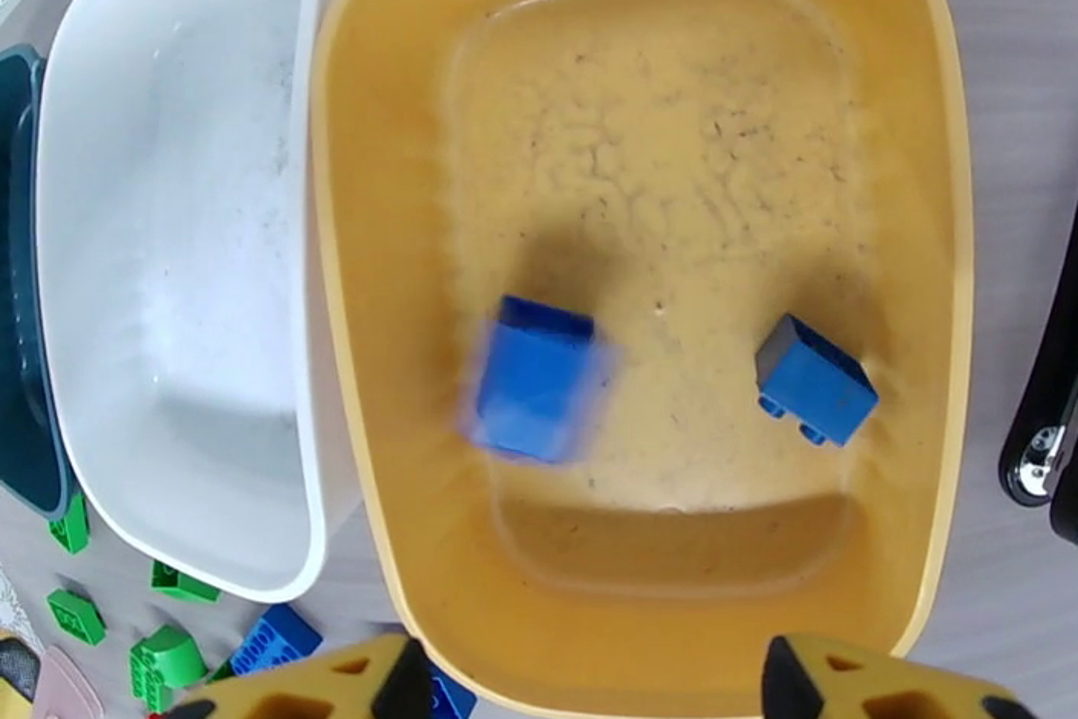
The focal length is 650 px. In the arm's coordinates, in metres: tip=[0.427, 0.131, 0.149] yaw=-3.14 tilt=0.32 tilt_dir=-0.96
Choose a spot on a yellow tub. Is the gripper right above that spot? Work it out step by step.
Yellow tub: pixel (673, 139)
Where the gripper would land: (686, 411)
Gap right in the image: about -0.005 m
Gap up in the image: about 0.089 m
Image right, in the arm's axes = (cos(yaw), sin(yaw)) = (cos(-3.14), sin(-3.14)) = (-1.000, -0.002)
Image up, in the arm's axes = (-sin(yaw), cos(yaw)) = (0.002, -1.000)
Move = gap right * image right + gap up * image up = -0.005 * (-1.000, -0.002) + 0.089 * (0.002, -1.000) = (0.005, -0.089) m
New position = tip + move = (0.427, 0.131) + (0.005, -0.089) = (0.432, 0.042) m
Length of the move = sqrt(0.005^2 + (-0.089)^2) = 0.089 m
Lined up (within 0.02 m)? 0.089 >= 0.02, so no
